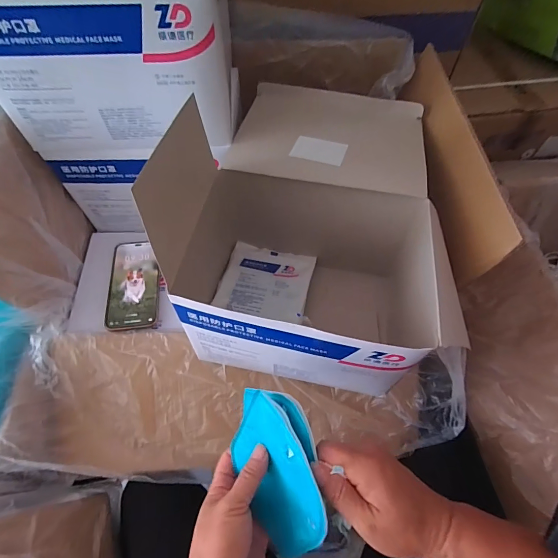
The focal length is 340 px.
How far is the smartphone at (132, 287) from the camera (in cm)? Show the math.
Edge pixels: (136, 242), (130, 330)
Actual size across the view ~ 13.9 cm
Apparent size = sqrt((136 - 130)**2 + (330 - 242)**2) = 88 px
Depth = focal length * actual size / apparent size = 340 * 13.9 / 88 = 53.7 cm
